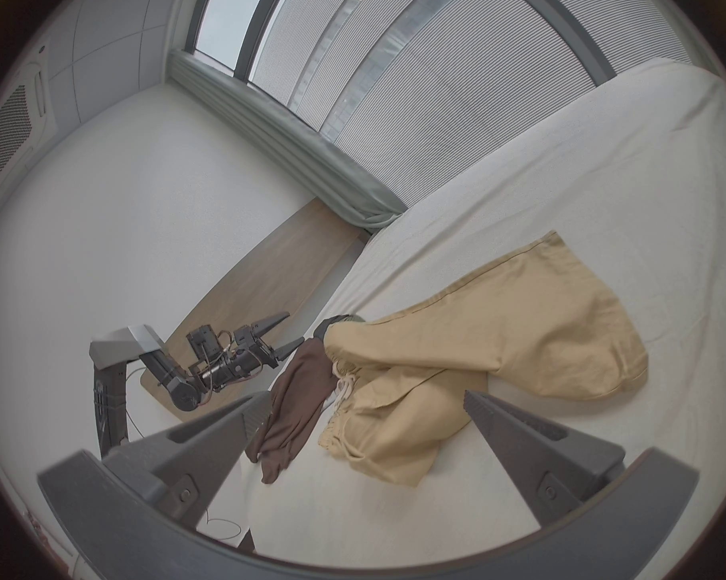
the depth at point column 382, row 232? 1226 mm
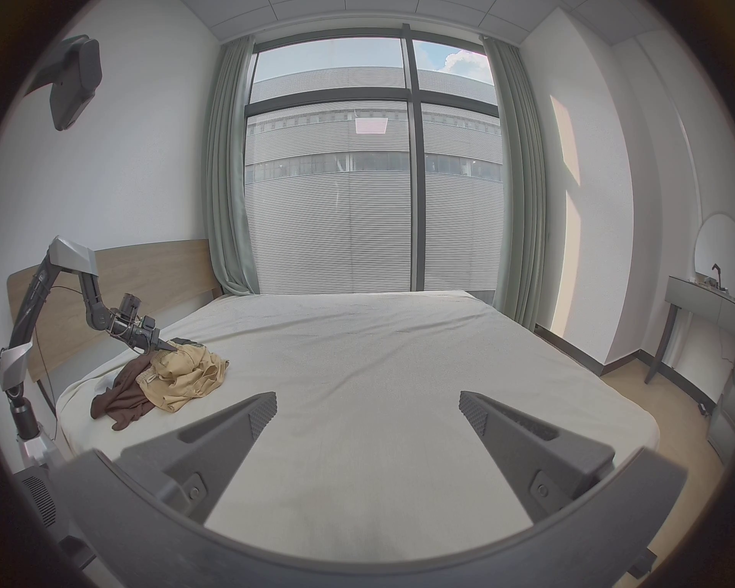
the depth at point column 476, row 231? 1421 mm
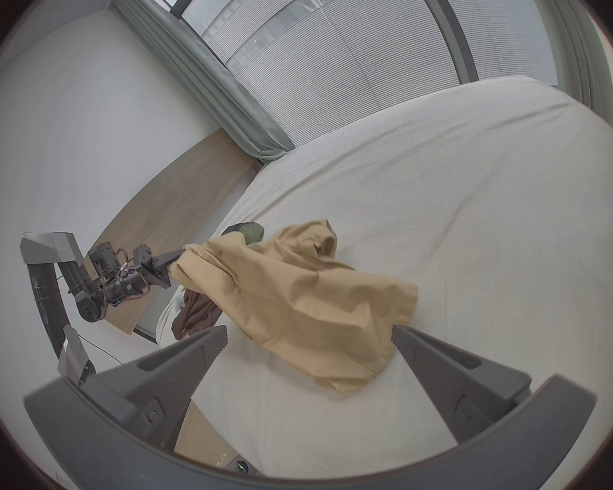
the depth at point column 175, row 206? 877 mm
